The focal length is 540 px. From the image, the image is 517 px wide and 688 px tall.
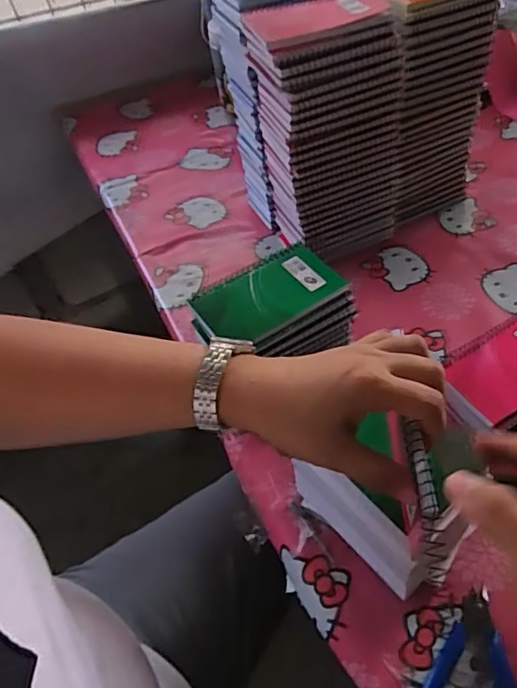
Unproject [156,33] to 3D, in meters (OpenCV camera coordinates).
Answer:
(-0.180, -0.583, 1.033)

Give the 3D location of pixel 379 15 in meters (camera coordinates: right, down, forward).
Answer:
(0.118, -0.317, 0.493)

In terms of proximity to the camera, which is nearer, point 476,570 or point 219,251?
point 476,570

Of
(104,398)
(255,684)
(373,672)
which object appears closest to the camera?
(104,398)

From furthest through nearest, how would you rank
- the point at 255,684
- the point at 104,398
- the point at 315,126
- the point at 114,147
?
the point at 255,684
the point at 114,147
the point at 315,126
the point at 104,398

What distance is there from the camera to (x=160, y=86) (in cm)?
105.1

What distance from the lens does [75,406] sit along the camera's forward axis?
358 mm

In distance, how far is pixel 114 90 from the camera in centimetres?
104.9

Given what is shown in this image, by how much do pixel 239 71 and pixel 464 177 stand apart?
33.4cm

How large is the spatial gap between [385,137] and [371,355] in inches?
14.73

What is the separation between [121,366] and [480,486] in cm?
22.5

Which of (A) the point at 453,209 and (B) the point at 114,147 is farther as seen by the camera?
(B) the point at 114,147

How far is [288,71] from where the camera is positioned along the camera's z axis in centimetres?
49.3

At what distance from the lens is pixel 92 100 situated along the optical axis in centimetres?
103.6

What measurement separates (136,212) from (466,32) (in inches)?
19.96

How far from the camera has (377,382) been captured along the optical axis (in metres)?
0.305

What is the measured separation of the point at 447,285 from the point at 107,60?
78.8cm

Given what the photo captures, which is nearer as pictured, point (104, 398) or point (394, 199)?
point (104, 398)

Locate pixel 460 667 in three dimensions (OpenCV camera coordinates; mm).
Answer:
(156, 246, 395)

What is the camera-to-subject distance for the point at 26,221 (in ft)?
3.627

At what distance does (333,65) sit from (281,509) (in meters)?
0.423

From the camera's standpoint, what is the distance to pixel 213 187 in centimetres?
84.7

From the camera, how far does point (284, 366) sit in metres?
0.338
